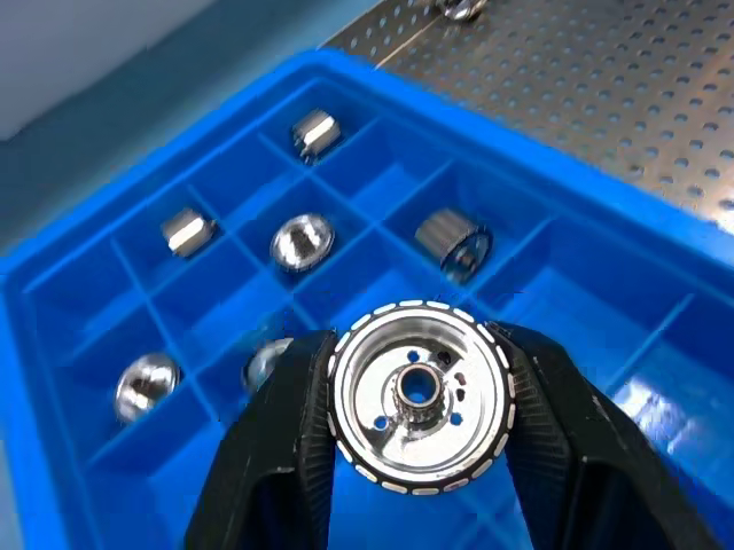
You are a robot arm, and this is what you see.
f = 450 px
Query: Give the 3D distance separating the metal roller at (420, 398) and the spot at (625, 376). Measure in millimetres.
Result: Approximately 105 millimetres.
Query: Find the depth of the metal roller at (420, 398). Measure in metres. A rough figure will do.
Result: 0.09 metres.
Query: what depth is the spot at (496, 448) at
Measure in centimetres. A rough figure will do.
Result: Maybe 8 centimetres.
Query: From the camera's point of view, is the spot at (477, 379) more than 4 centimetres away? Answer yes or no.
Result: yes
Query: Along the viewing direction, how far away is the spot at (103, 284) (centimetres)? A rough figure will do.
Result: It's about 25 centimetres away.
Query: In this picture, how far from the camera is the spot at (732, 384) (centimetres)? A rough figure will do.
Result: The spot at (732, 384) sits about 17 centimetres away.
